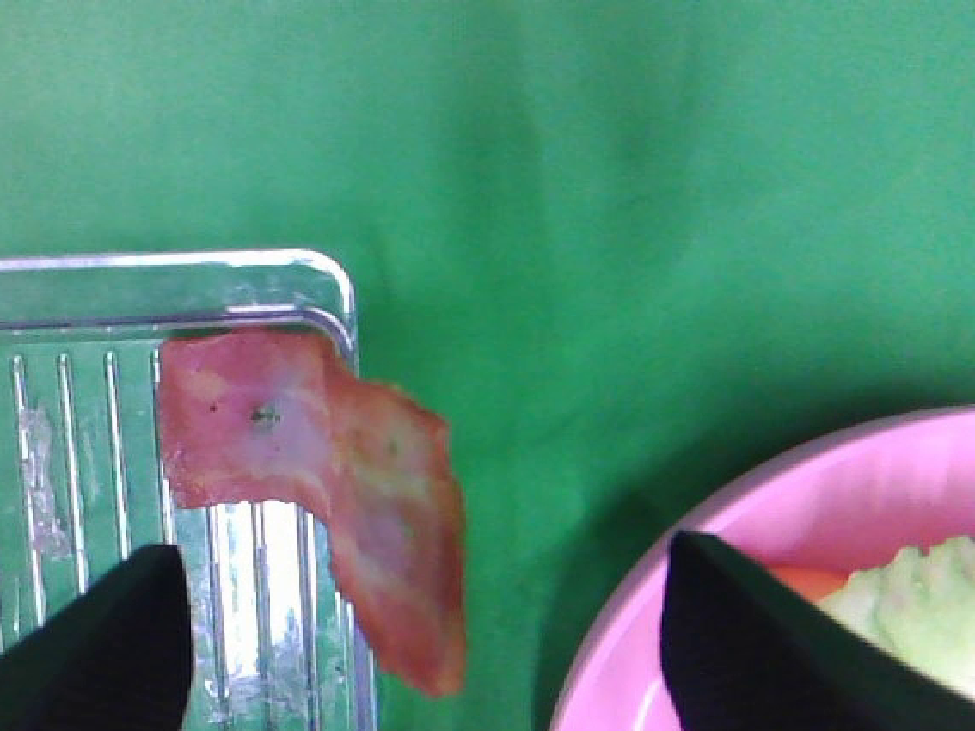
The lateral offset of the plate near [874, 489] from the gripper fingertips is 11 cm to the right.
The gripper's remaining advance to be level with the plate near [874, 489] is 8 cm.
